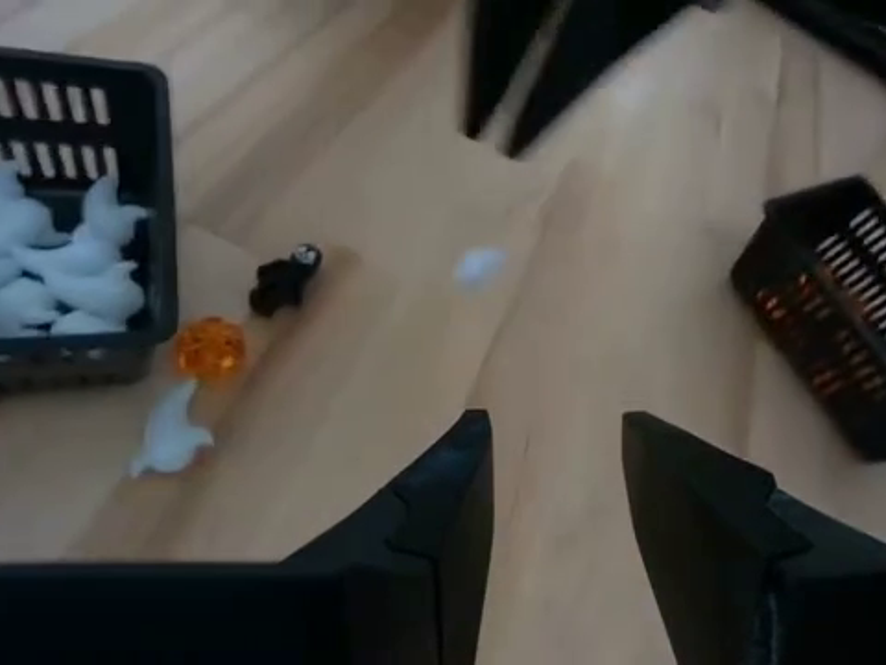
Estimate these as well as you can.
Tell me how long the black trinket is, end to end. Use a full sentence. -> The true length of the black trinket, not its pixel size, is 1.2 inches.
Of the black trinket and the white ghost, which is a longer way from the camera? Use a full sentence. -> Between the black trinket and the white ghost, the greater distance from the camera belongs to the black trinket.
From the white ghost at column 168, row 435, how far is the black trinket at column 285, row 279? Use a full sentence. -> From the white ghost to the black trinket it is 2.9 inches.
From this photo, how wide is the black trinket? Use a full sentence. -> A grasp on the black trinket requires a jaw opening of about 0.8 inches.
